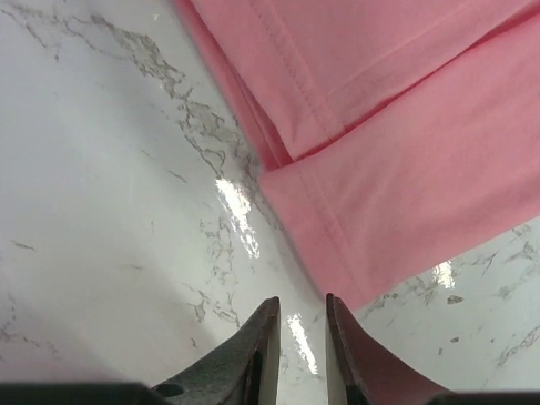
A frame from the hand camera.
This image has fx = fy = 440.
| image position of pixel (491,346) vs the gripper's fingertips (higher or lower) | lower |
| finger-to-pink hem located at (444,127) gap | 107 mm |
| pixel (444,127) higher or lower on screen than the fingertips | higher |
